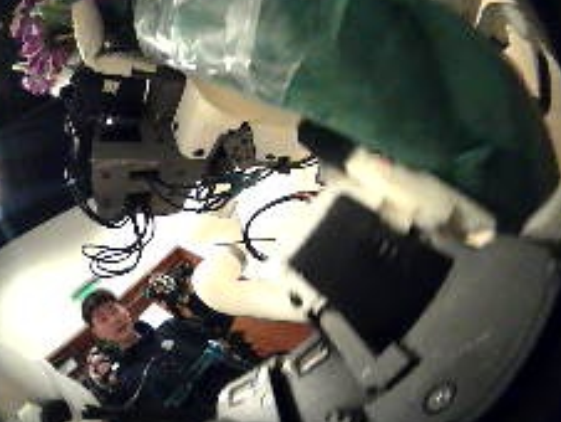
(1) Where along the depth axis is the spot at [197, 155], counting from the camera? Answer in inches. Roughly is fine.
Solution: around 3 inches
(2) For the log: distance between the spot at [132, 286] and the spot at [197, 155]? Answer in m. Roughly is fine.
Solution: around 1.53 meters
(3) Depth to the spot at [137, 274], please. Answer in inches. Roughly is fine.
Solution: around 46 inches
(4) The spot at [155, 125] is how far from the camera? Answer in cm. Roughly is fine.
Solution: around 7 centimeters
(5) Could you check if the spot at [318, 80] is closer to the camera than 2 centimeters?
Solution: no
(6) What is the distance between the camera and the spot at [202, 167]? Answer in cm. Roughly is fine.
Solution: around 9 centimeters
